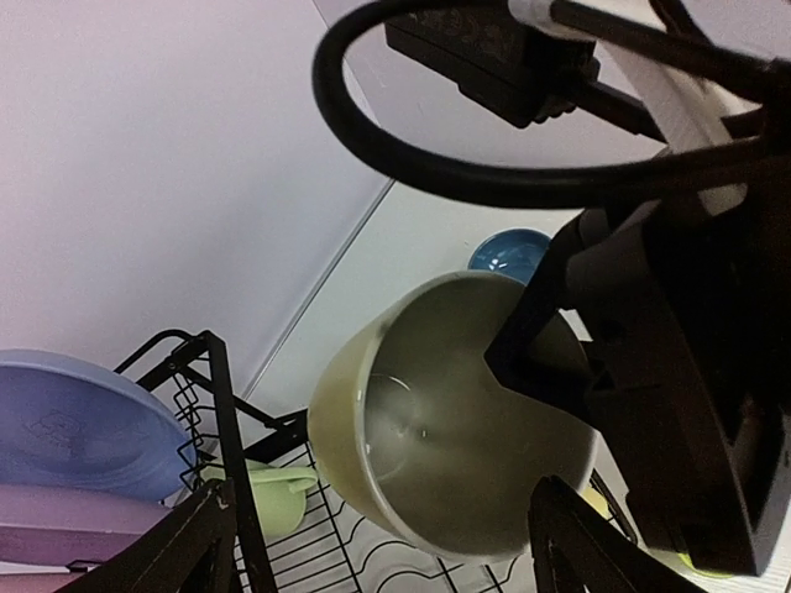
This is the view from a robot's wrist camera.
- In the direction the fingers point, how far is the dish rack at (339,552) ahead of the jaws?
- Approx. 16.5 centimeters.
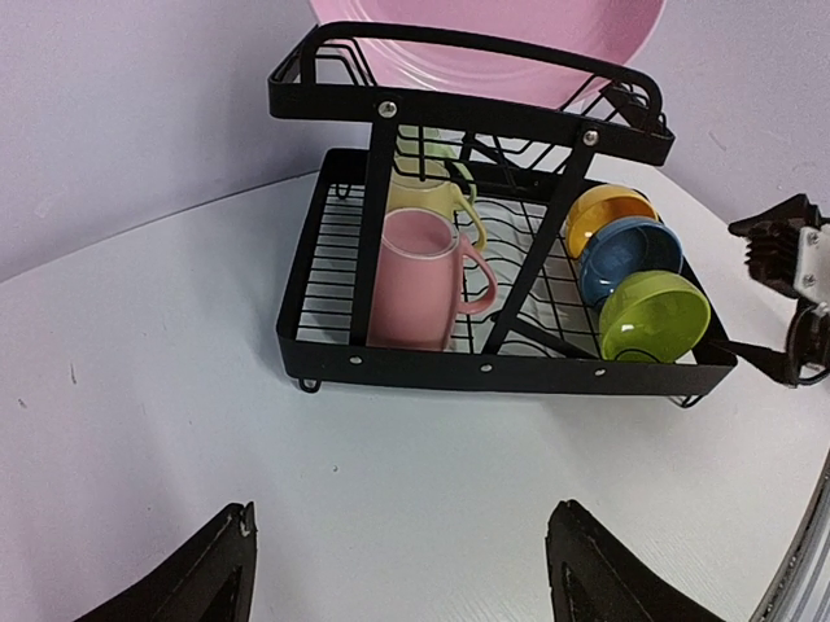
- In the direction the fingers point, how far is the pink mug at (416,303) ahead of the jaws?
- Approx. 21.3 centimeters.
